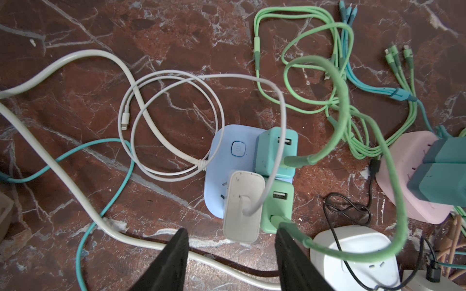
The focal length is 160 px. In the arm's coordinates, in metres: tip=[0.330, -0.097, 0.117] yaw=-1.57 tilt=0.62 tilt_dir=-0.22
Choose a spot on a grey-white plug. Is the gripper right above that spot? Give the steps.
Grey-white plug: at (237, 227)
Going straight down, the gripper lands at: (226, 227)
Error right in the image ≈ 0.008 m
Error up in the image ≈ 0.000 m
Image right, in the arm's axes = (cos(yaw), sin(yaw)) = (cos(-1.57), sin(-1.57)) = (0.001, -1.000)
Image up, in the arm's axes = (-sin(yaw), cos(yaw)) = (1.000, 0.001)
Move = error right · image right + error up · image up = 0.008 · (0.001, -1.000) + 0.000 · (1.000, 0.001) = (0.000, -0.008) m
New position = tip + move = (0.330, -0.097) + (0.000, -0.008) = (0.330, -0.105) m
Distance to move = √(0.000² + (-0.008)²) = 0.008 m
Lined up (within 0.02 m)? 0.008 < 0.02, so yes
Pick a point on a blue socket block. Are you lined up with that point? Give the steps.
Blue socket block: at (216, 176)
Going straight down, the gripper lands at: (226, 227)
Error right in the image ≈ -0.002 m
Error up in the image ≈ 0.030 m
Image right, in the arm's axes = (cos(yaw), sin(yaw)) = (cos(-1.57), sin(-1.57)) = (0.001, -1.000)
Image up, in the arm's axes = (-sin(yaw), cos(yaw)) = (1.000, 0.001)
Move = error right · image right + error up · image up = -0.002 · (0.001, -1.000) + 0.030 · (1.000, 0.001) = (0.030, 0.002) m
New position = tip + move = (0.330, -0.097) + (0.030, 0.002) = (0.360, -0.095) m
Distance to move = √(0.030² + 0.002²) = 0.030 m
Lined up (within 0.02 m)? 0.030 ≥ 0.02, so no
